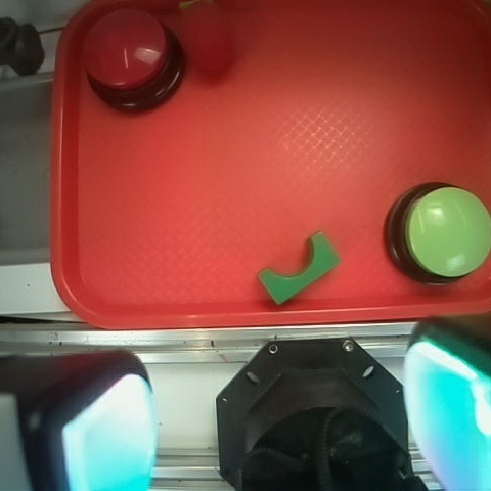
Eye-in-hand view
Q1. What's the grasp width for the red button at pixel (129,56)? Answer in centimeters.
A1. 8.5

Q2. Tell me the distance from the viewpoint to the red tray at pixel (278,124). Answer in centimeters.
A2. 29.6

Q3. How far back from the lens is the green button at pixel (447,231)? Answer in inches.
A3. 10.3

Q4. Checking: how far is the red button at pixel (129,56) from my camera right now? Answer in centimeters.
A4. 26.1

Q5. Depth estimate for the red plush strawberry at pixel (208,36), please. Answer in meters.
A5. 0.267

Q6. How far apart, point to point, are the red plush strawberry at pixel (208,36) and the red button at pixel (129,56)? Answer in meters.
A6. 0.066

